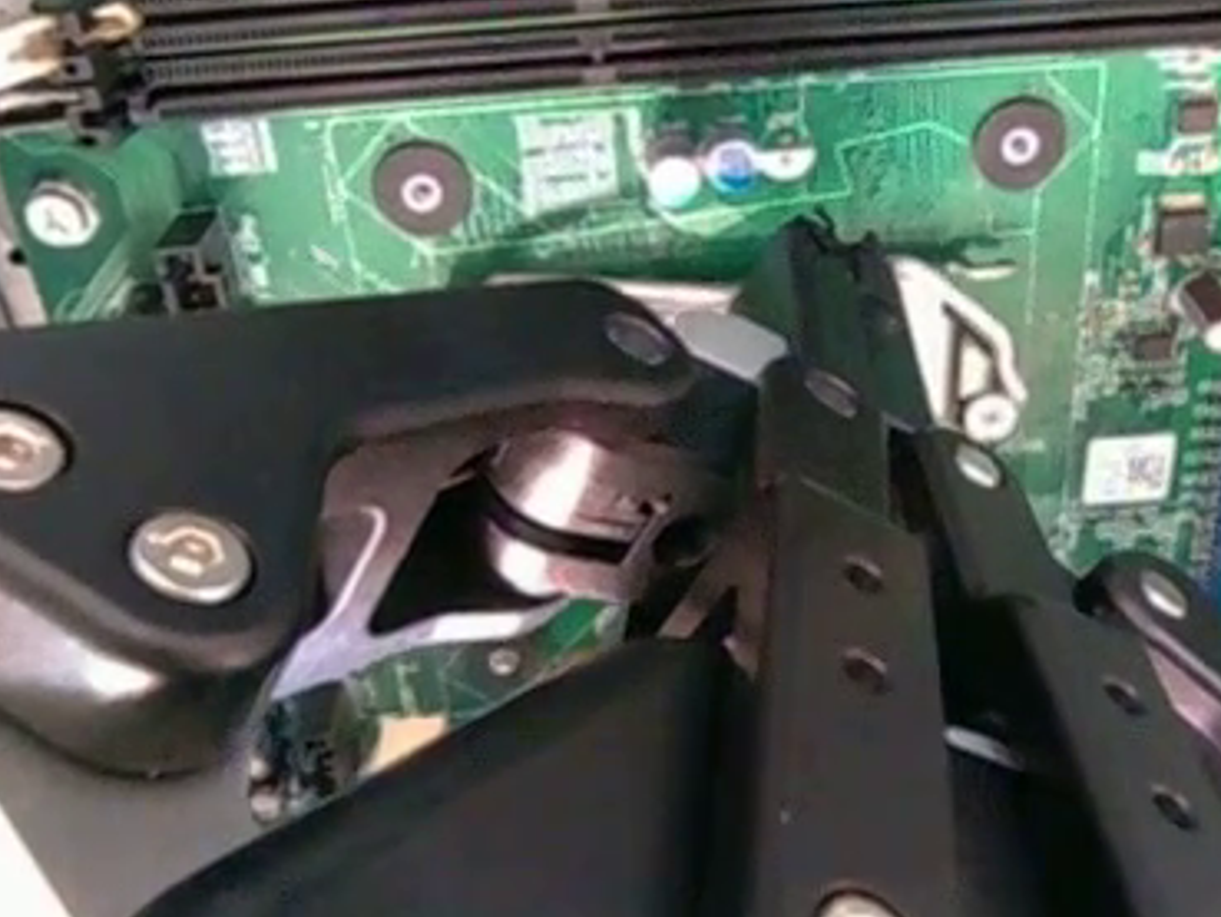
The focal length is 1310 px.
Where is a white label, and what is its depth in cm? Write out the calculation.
Position in the image: (1130, 468)
Opposite edges: (1086, 470), (1173, 470)
Span in pixels = 1173 - 1086 = 87 px
Real span ≈ 1.3 cm
Depth = focal length × real span / span in pixels = 1310 × 1.3 / 87 = 19.6 cm
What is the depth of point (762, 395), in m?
0.125
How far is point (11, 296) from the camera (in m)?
0.175
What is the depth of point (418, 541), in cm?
11.0
